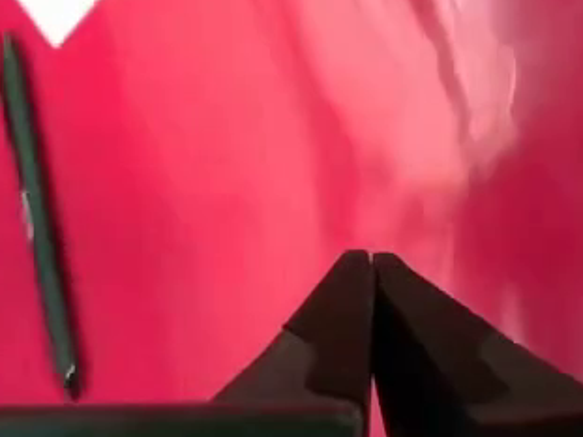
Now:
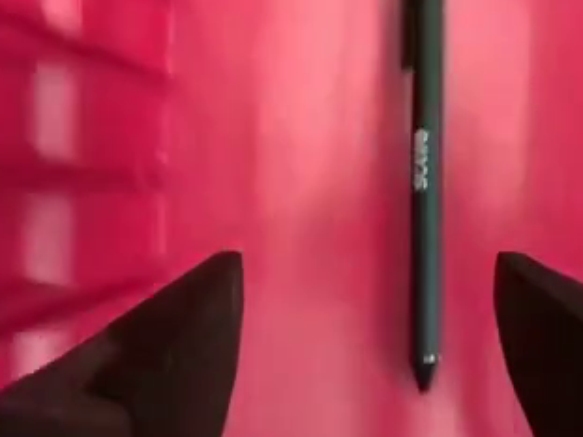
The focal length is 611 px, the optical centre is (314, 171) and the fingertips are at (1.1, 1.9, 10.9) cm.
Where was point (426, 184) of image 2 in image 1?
[35, 233]
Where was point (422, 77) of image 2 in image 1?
[18, 149]
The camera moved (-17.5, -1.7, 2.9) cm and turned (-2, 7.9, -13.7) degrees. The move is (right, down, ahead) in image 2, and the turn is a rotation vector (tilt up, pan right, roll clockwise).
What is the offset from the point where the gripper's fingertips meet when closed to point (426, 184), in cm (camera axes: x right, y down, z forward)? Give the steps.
Match in image 1: (35, 233)
Lens distortion: small
Corrected for the turn = (35, 233) rotated by (2, -7.9, 13.7) degrees = (-78, 132)
Disparity in x = -78 − 426 = -504 px
Pixels from centre = -78 − 314 = -392 px
Depth = (focal length × move right − pixels from centre × move ahead) ÷ disparity = (611 × (-17.5) − (-392) × 2.9) ÷ (-504) = (-10692.5 − (-1136.8)) ÷ (-504) = -9555.7 ÷ (-504) = 19.0 cm
Right of the camera = (x − centre x) × depth ÷ focal length = (426 − 314) × 19.0 ÷ 611 = 3.5 cm
Down from the camera = (y − centre y) × depth ÷ focal length = (184 − 171) × 19.0 ÷ 611 = 0.4 cm
From the fingertips = (right, down, depth) − fingertips = (3.5, 0.4, 19.0) − (1.1, 1.9, 10.9) = (2.4, -1.5, 8.1) cm
Between the fingers? no
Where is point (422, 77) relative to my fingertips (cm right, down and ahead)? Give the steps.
Match in image 1: (18, 149)
Lens distortion: small
Corrected for the turn = (18, 149) rotated by (2, -7.9, 13.7) degrees = (-77, 39)
Disparity in x = -77 − 422 = -499 px
Pixels from centre = -77 − 314 = -391 px
Depth = (focal length × move right − pixels from centre × move ahead) ÷ disparity = (611 × (-17.5) − (-391) × 2.9) ÷ (-499) = (-10692.5 − (-1133.9)) ÷ (-499) = -9558.6 ÷ (-499) = 19.2 cm
Right of the camera = (x − centre x) × depth ÷ focal length = (422 − 314) × 19.2 ÷ 611 = 3.4 cm
Down from the camera = (y − centre y) × depth ÷ focal length = (77 − 171) × 19.2 ÷ 611 = -3.0 cm
From the fingertips = (right, down, depth) − fingertips = (3.4, -3.0, 19.2) − (1.1, 1.9, 10.9) = (2.3, -4.9, 8.3) cm
Between the fingers? no
